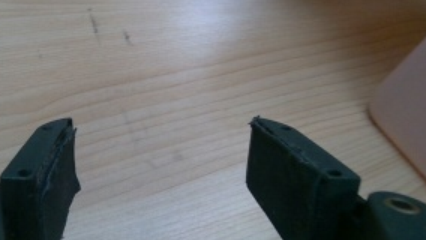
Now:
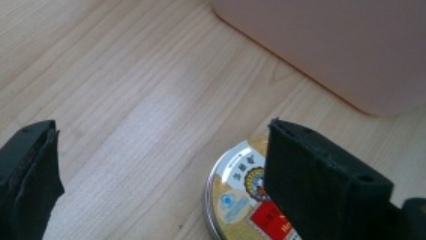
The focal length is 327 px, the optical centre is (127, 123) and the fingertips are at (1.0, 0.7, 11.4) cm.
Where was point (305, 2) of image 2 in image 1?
out of view
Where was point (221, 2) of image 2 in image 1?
[383, 104]
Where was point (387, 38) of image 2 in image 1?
out of view
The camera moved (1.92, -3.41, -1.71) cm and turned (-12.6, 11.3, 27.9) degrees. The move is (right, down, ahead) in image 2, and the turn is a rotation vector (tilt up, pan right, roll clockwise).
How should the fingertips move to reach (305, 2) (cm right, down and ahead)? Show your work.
In image 1: out of view, so can't triangulate
Depth ≈ 18.3 cm
Right of the camera = (x - centre x) * depth / focal length = (305 - 127) * 18.3 / 327 = 10.0 cm
Down from the camera = (y - centre y) * depth / focal length = (2 - 123) * 18.3 / 327 = -6.8 cm
Offset = (right, down, depth) - fingertips = (10.0, -6.8, 18.3) - (1.0, 0.7, 11.4) = (9.0, -7.5, 6.9) cm
Between the fingers? no
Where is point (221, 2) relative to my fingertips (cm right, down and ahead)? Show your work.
In image 1: (383, 104)
Lens distortion: small
Without the rotation = (383, 104) rotated by (12.6, -11.3, -27.9) degrees = (256, -61)
Shift in y = -61 - 2 = -63 px
Pixels from centre = -61 - 123 = -184 px
Depth = (focal length * move down - pixels from centre * move ahead) / shift = (327 * (-3.41) - (-184) * (-1.71)) / (-63) = (-1115.07 - 314.64) / (-63) = -1429.71 / (-63) = 22.7 cm
Right of the camera = (x - centre x) * depth / focal length = (221 - 127) * 22.7 / 327 = 6.5 cm
Down from the camera = (y - centre y) * depth / focal length = (2 - 123) * 22.7 / 327 = -8.4 cm
Offset = (right, down, depth) - fingertips = (6.5, -8.4, 22.7) - (1.0, 0.7, 11.4) = (5.5, -9.1, 11.3) cm
Between the fingers? no
